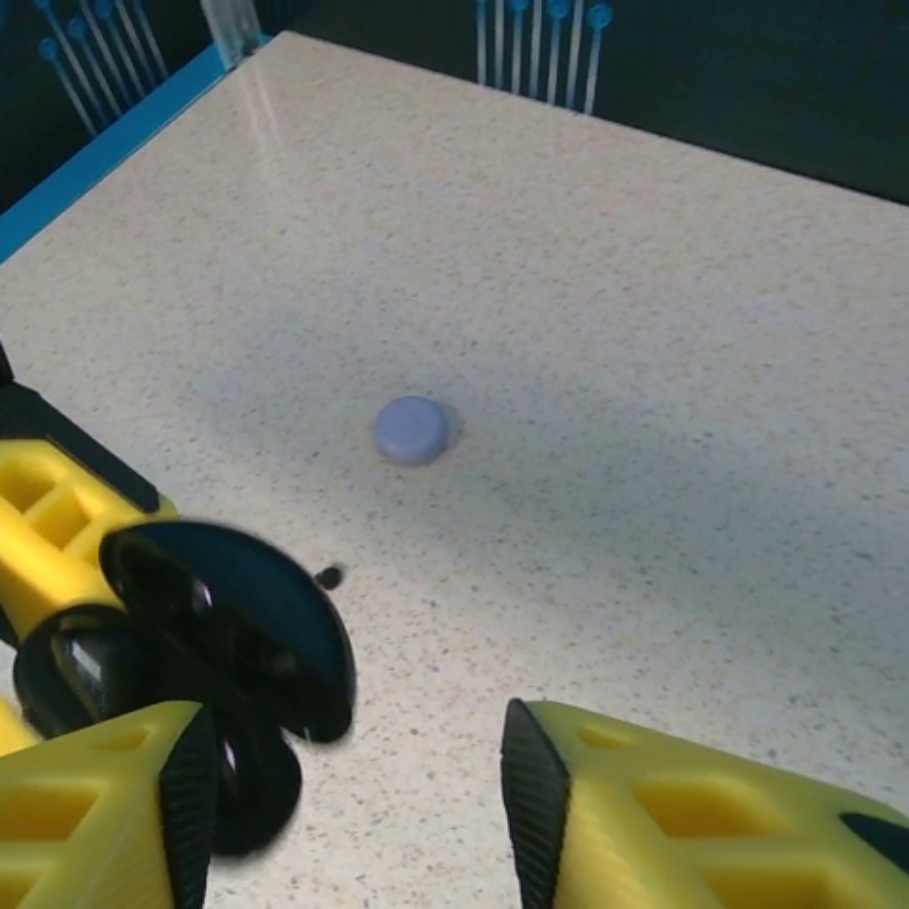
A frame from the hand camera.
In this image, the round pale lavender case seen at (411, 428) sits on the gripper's right.
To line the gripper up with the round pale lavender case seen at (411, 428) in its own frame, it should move 39 mm to the right and 125 mm down.
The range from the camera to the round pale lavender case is 490 mm.
